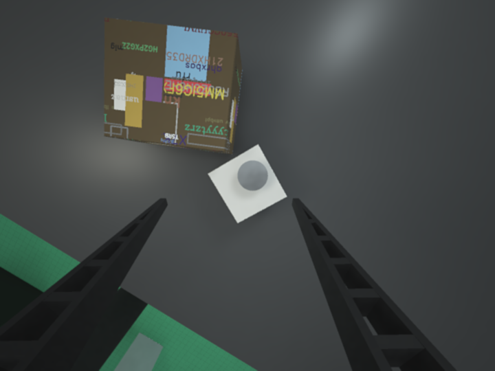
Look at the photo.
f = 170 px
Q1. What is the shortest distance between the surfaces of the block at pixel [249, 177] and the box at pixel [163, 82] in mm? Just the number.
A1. 8

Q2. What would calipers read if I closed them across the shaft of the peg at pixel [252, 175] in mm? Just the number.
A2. 33

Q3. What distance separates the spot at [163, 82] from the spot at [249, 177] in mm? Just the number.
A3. 122

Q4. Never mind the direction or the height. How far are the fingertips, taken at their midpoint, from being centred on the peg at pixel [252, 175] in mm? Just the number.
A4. 19

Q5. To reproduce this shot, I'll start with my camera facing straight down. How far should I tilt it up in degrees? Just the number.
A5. 9

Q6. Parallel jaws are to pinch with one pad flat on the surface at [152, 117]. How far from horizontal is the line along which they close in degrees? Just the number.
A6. 90

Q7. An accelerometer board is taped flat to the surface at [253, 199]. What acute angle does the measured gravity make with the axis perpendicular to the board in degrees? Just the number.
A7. 0

